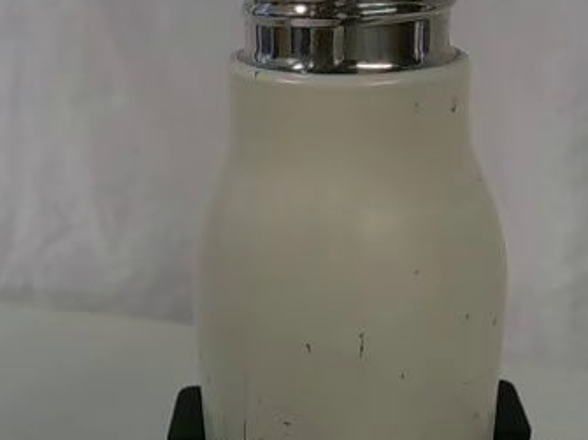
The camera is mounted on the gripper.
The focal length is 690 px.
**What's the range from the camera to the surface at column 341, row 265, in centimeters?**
11.7 cm

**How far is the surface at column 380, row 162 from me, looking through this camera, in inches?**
4.5 in

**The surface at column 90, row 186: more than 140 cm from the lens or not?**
No

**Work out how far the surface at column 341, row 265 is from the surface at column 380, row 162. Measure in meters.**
0.019 m

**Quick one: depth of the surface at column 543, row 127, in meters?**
0.495 m

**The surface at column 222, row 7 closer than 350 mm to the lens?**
No

